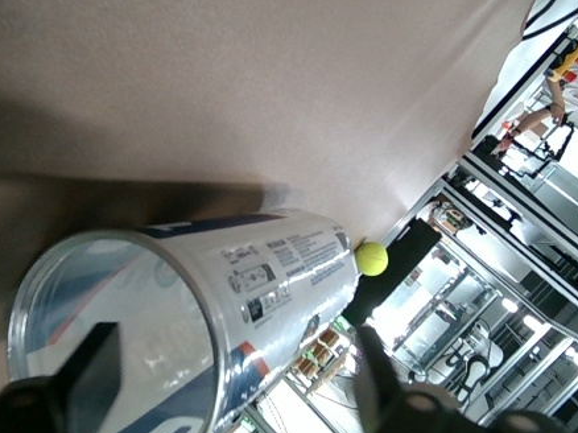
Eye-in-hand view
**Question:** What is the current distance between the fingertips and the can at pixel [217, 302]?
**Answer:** approx. 28 mm

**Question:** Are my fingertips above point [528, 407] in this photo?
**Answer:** yes

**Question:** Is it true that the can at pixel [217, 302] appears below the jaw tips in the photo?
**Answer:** no

